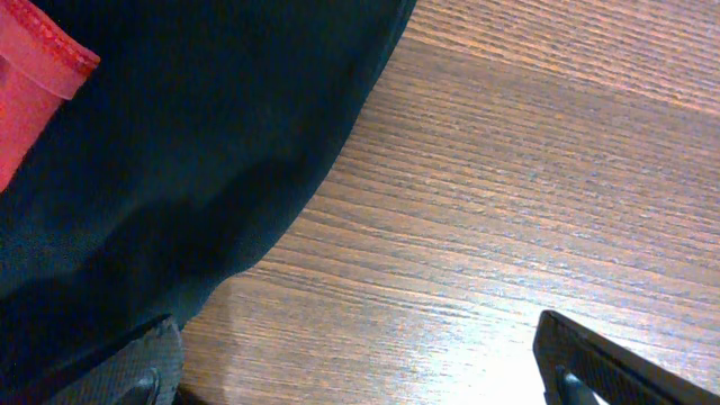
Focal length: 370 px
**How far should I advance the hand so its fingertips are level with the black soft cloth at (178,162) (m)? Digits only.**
0.049

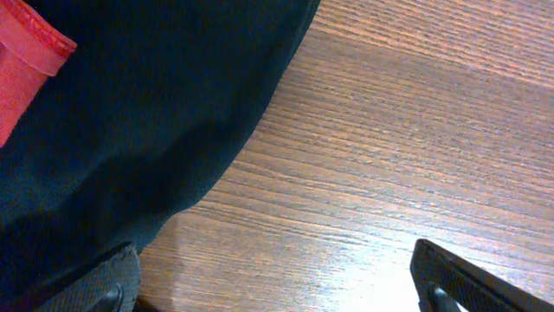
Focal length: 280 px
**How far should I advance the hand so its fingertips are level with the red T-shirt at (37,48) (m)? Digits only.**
0.037

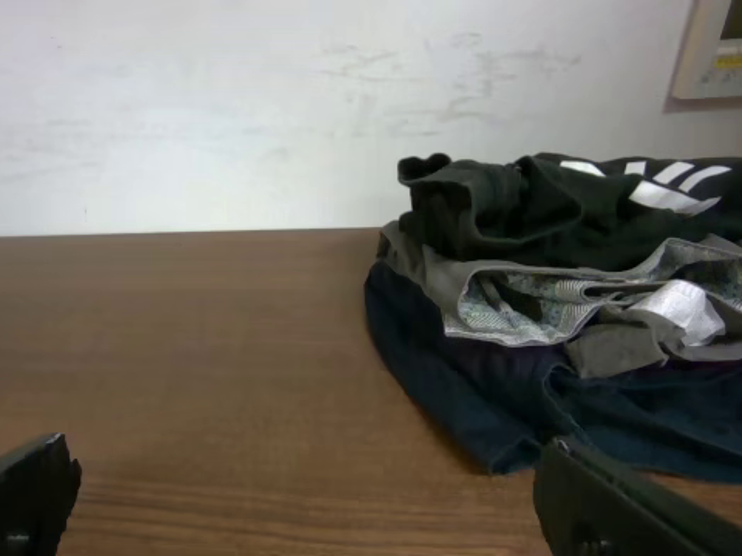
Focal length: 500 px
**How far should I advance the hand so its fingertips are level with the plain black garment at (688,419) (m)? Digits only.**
0.164

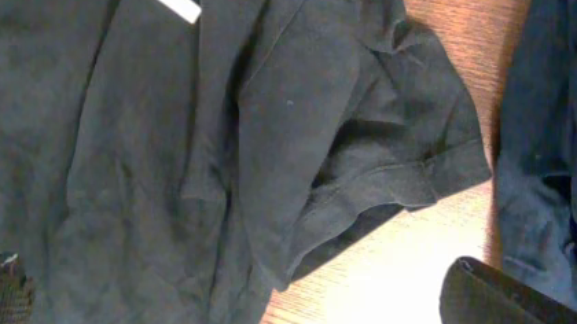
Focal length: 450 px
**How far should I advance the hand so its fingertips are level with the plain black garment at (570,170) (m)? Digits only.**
0.125

